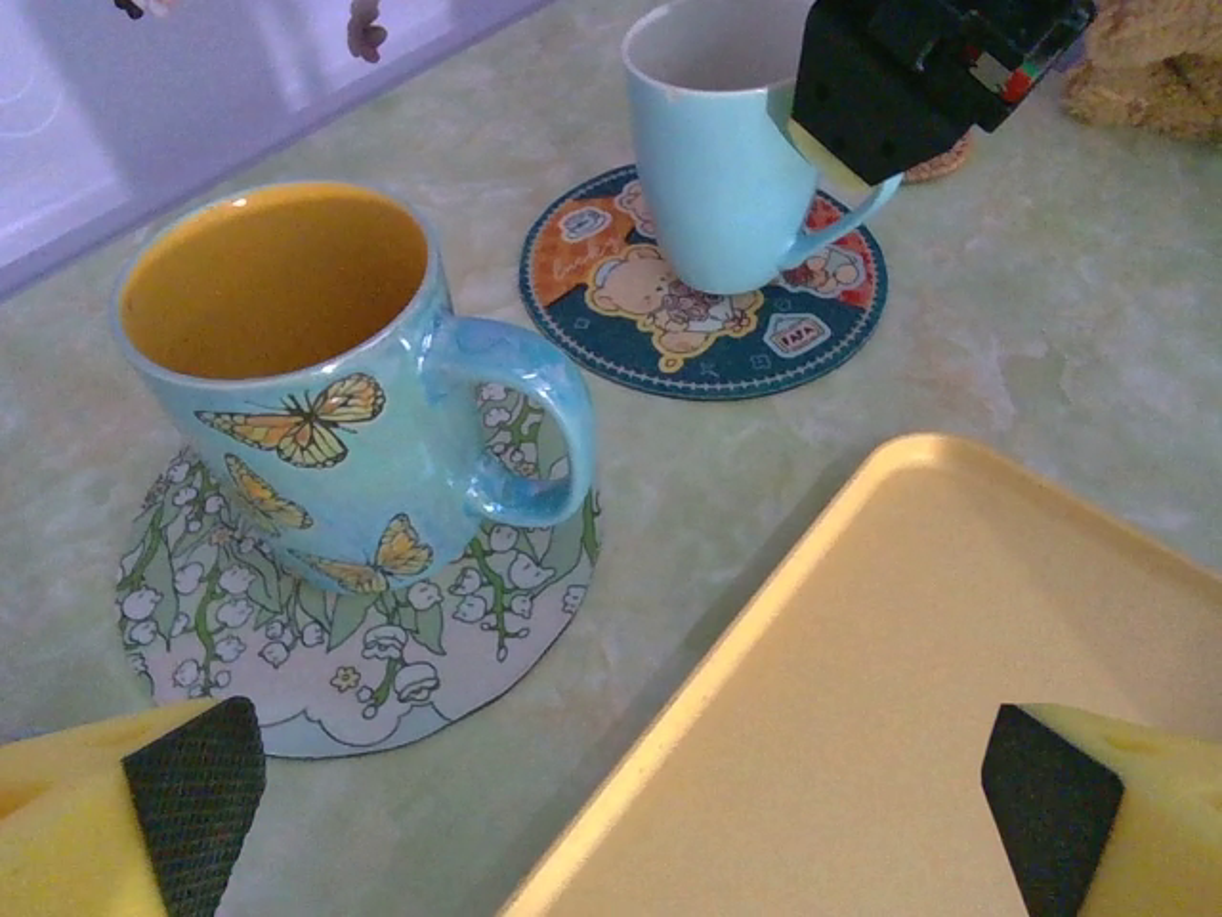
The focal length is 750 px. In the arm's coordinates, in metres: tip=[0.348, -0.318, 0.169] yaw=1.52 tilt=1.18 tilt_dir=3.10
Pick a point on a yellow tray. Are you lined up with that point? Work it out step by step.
Yellow tray: pixel (804, 782)
Spot straight below the gripper: (630, 888)
Gap right in the picture ≈ 0.053 m
Gap up in the picture ≈ 0.030 m
Picture right, in the arm's axes = (cos(yaw), sin(yaw)) = (cos(1.52), sin(1.52)) = (0.051, 0.999)
Picture up, in the arm's axes = (-sin(yaw), cos(yaw)) = (-0.999, 0.051)
Move = gap right · picture right + gap up · picture up = 0.053 · (0.051, 0.999) + 0.030 · (-0.999, 0.051) = (-0.027, 0.054) m
New position = tip + move = (0.348, -0.318) + (-0.027, 0.054) = (0.321, -0.264) m
Length of the move = √((-0.027)² + 0.054²) = 0.060 m
Lined up (within 0.02 m)? 0.060 ≥ 0.02, so no
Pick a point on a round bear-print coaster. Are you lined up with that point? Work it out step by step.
Round bear-print coaster: pixel (592, 276)
Spot straight below the gripper: (630, 888)
Gap right in the picture ≈ -0.020 m
Gap up in the picture ≈ 0.265 m
Picture right, in the arm's axes = (cos(yaw), sin(yaw)) = (cos(1.52), sin(1.52)) = (0.051, 0.999)
Picture up, in the arm's axes = (-sin(yaw), cos(yaw)) = (-0.999, 0.051)
Move = gap right · picture right + gap up · picture up = -0.020 · (0.051, 0.999) + 0.265 · (-0.999, 0.051) = (-0.266, -0.006) m
New position = tip + move = (0.348, -0.318) + (-0.266, -0.006) = (0.082, -0.324) m
Length of the move = √((-0.266)² + (-0.006)²) = 0.266 m
Lined up (within 0.02 m)? 0.266 ≥ 0.02, so no
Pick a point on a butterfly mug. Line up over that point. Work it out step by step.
Butterfly mug: pixel (287, 323)
Spot straight below the gripper: (630, 888)
Gap right in the picture ≈ -0.115 m
Gap up in the picture ≈ 0.151 m
Picture right, in the arm's axes = (cos(yaw), sin(yaw)) = (cos(1.52), sin(1.52)) = (0.051, 0.999)
Picture up, in the arm's axes = (-sin(yaw), cos(yaw)) = (-0.999, 0.051)
Move = gap right · picture right + gap up · picture up = -0.115 · (0.051, 0.999) + 0.151 · (-0.999, 0.051) = (-0.157, -0.107) m
New position = tip + move = (0.348, -0.318) + (-0.157, -0.107) = (0.191, -0.425) m
Length of the move = √((-0.157)² + (-0.107)²) = 0.190 m
Lined up already (within 0.02 m)? 0.190 ≥ 0.02, so no
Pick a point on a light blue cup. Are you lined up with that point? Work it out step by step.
Light blue cup: pixel (711, 65)
Spot straight below the gripper: (630, 888)
Gap right in the picture ≈ 0.035 m
Gap up in the picture ≈ 0.306 m
Picture right, in the arm's axes = (cos(yaw), sin(yaw)) = (cos(1.52), sin(1.52)) = (0.051, 0.999)
Picture up, in the arm's axes = (-sin(yaw), cos(yaw)) = (-0.999, 0.051)
Move = gap right · picture right + gap up · picture up = 0.035 · (0.051, 0.999) + 0.306 · (-0.999, 0.051) = (-0.304, 0.051) m
New position = tip + move = (0.348, -0.318) + (-0.304, 0.051) = (0.044, -0.267) m
Length of the move = √((-0.304)² + 0.051²) = 0.308 m
Lined up (within 0.02 m)? 0.308 ≥ 0.02, so no
